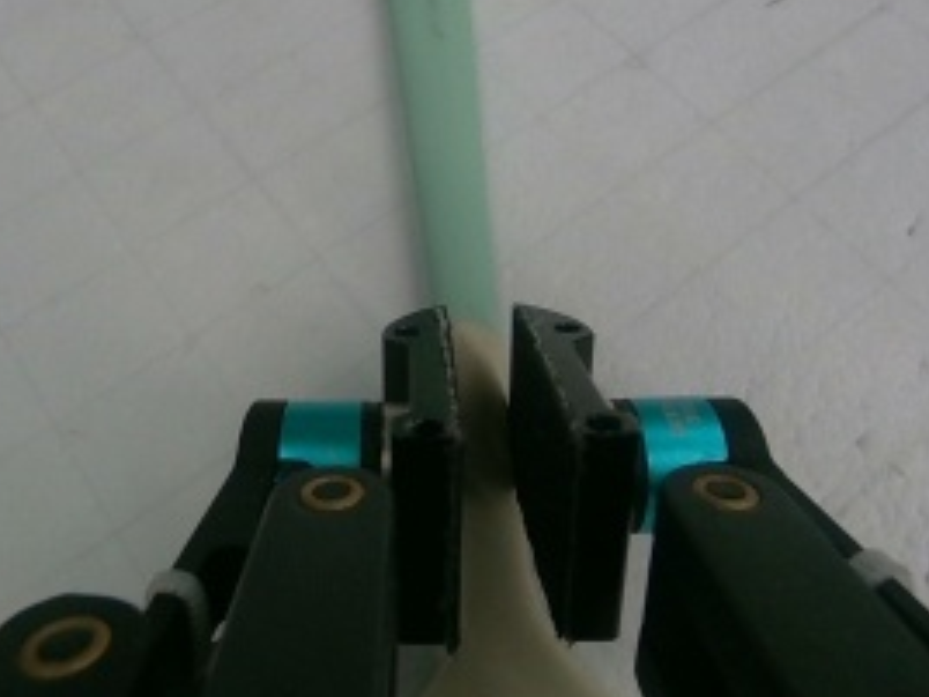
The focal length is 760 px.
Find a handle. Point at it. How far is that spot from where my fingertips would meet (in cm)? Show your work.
Where the fingertips would meet: at (461, 389), depth ≈ 11.2 cm
Handle: at (441, 123), depth ≈ 13.3 cm
Forward = object depth - fingertip depth = 13.3 - 11.2 = 2.1 cm
Right of the fingertips ≈ -0.2 cm
Down from the fingertips ≈ -4.6 cm
Distance = sqrt(forward^2 + right^2 + down^2) = sqrt(2.1^2 + (-0.2)^2 + (-4.6)^2) = 5.1 cm
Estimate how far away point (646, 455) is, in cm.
7.5
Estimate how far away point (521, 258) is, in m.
0.123
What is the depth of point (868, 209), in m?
0.127
